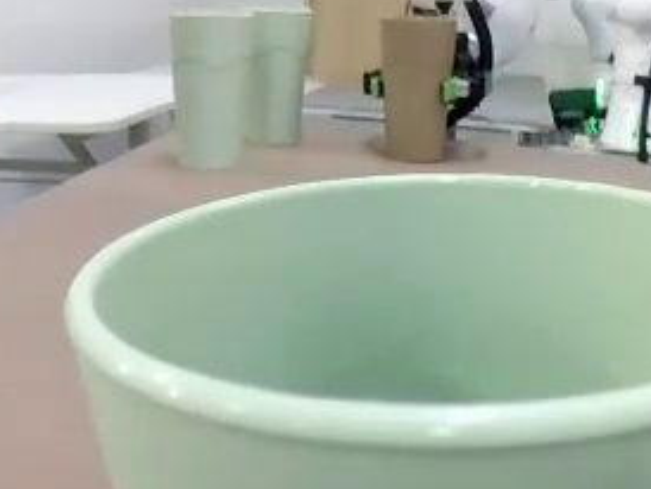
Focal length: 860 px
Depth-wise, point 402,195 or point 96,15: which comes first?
point 402,195
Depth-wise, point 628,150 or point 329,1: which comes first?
point 628,150
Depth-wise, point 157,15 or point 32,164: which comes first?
point 32,164
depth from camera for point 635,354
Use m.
0.11 m
